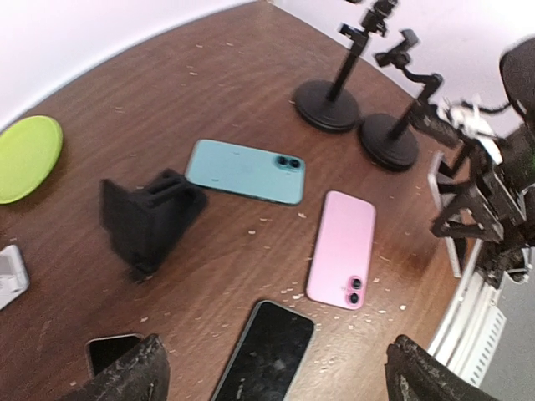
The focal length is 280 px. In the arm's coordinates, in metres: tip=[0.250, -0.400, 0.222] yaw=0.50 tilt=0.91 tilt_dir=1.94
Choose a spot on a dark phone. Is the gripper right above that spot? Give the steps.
Dark phone: pixel (261, 371)
Where the gripper would land: (245, 346)
Gap right in the image ≈ 0.017 m
Gap up in the image ≈ -0.027 m
Image right, in the arm's axes = (cos(yaw), sin(yaw)) = (cos(0.50), sin(0.50)) = (0.878, 0.479)
Image up, in the arm's axes = (-sin(yaw), cos(yaw)) = (-0.479, 0.878)
Move = gap right × image right + gap up × image up = 0.017 × (0.878, 0.479) + (-0.027) × (-0.479, 0.878) = (0.028, -0.016) m
New position = tip + move = (0.250, -0.400) + (0.028, -0.016) = (0.278, -0.416) m
Length of the move = √(0.028² + (-0.016)²) = 0.032 m
Lined up (within 0.02 m)? 0.032 ≥ 0.02, so no
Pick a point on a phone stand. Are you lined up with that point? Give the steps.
Phone stand: pixel (145, 220)
Where the gripper would land: (245, 346)
Gap right in the image ≈ -0.095 m
Gap up in the image ≈ 0.097 m
Image right, in the arm's axes = (cos(yaw), sin(yaw)) = (cos(0.50), sin(0.50)) = (0.878, 0.479)
Image up, in the arm's axes = (-sin(yaw), cos(yaw)) = (-0.479, 0.878)
Move = gap right × image right + gap up × image up = -0.095 × (0.878, 0.479) + 0.097 × (-0.479, 0.878) = (-0.130, 0.040) m
New position = tip + move = (0.250, -0.400) + (-0.130, 0.040) = (0.120, -0.360) m
Length of the move = √((-0.130)² + 0.040²) = 0.136 m
Lined up (within 0.02 m)? 0.136 ≥ 0.02, so no
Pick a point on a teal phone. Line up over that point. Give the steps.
Teal phone: pixel (221, 166)
Where the gripper would land: (245, 346)
Gap right in the image ≈ -0.040 m
Gap up in the image ≈ 0.213 m
Image right, in the arm's axes = (cos(yaw), sin(yaw)) = (cos(0.50), sin(0.50)) = (0.878, 0.479)
Image up, in the arm's axes = (-sin(yaw), cos(yaw)) = (-0.479, 0.878)
Move = gap right × image right + gap up × image up = -0.040 × (0.878, 0.479) + 0.213 × (-0.479, 0.878) = (-0.137, 0.168) m
New position = tip + move = (0.250, -0.400) + (-0.137, 0.168) = (0.113, -0.232) m
Length of the move = √((-0.137)² + 0.168²) = 0.217 m
Lined up already (within 0.02 m)? 0.217 ≥ 0.02, so no
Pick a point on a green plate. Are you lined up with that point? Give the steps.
Green plate: pixel (32, 150)
Where the gripper would land: (245, 346)
Gap right in the image ≈ -0.341 m
Gap up in the image ≈ 0.221 m
Image right, in the arm's axes = (cos(yaw), sin(yaw)) = (cos(0.50), sin(0.50)) = (0.878, 0.479)
Image up, in the arm's axes = (-sin(yaw), cos(yaw)) = (-0.479, 0.878)
Move = gap right × image right + gap up × image up = -0.341 × (0.878, 0.479) + 0.221 × (-0.479, 0.878) = (-0.405, 0.031) m
New position = tip + move = (0.250, -0.400) + (-0.405, 0.031) = (-0.155, -0.369) m
Length of the move = √((-0.405)² + 0.031²) = 0.406 m
Lined up (within 0.02 m)? 0.406 ≥ 0.02, so no
